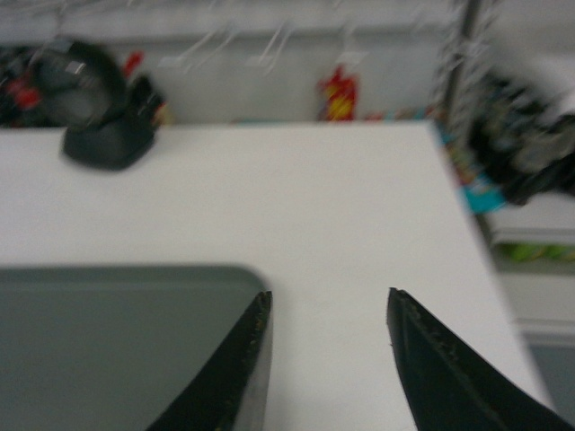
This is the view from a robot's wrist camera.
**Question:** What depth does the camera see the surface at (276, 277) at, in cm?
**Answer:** Somewhere near 29.0 cm.

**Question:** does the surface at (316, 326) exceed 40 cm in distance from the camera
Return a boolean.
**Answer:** False

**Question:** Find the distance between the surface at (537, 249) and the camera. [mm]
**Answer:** The surface at (537, 249) sits about 919 mm away.

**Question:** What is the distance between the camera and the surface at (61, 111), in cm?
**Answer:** 39.1 cm.

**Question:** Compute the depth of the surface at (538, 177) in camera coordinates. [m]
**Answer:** 0.737 m from the camera.

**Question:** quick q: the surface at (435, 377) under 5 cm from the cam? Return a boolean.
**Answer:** False

